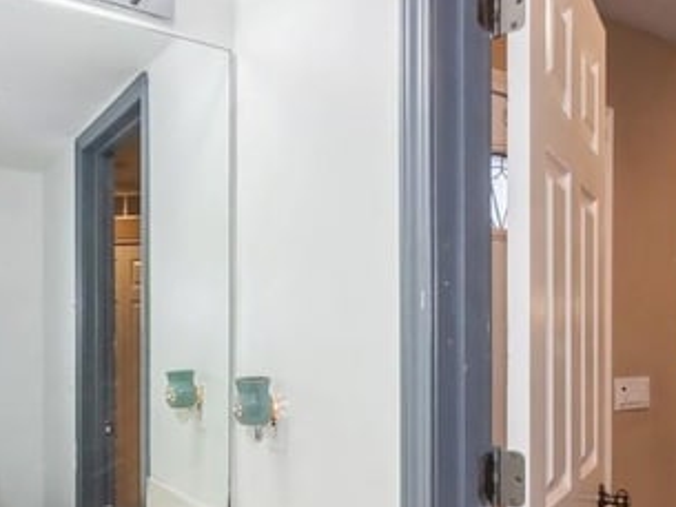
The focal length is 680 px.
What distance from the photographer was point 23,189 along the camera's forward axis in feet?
4.94

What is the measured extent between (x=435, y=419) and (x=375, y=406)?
138 mm

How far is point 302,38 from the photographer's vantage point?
1.41 metres

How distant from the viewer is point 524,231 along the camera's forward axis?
39.3 inches

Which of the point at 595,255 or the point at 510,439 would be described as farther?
the point at 595,255

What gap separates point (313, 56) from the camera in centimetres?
137

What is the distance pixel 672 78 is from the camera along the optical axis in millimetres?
2497

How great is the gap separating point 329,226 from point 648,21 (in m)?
1.60

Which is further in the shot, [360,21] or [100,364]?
[100,364]

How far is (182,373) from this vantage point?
1.64 meters

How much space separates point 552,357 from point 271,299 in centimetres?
61

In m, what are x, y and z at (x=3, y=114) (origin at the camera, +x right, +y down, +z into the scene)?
(-0.73, -0.30, 1.51)

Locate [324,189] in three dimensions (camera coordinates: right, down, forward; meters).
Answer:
(-0.03, -0.12, 1.30)

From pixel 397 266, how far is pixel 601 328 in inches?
48.5

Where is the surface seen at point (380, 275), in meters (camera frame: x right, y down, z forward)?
(0.07, 0.04, 1.13)

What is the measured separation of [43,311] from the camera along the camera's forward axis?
1.49 m

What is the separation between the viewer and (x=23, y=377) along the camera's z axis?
145 centimetres

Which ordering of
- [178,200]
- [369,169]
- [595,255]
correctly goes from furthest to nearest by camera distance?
[178,200]
[595,255]
[369,169]

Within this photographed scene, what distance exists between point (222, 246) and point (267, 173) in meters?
0.24

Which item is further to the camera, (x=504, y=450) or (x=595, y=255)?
(x=595, y=255)

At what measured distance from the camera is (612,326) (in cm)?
219

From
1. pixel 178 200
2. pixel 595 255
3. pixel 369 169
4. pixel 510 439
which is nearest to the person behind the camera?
pixel 510 439

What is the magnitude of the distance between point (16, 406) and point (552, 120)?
1209 mm
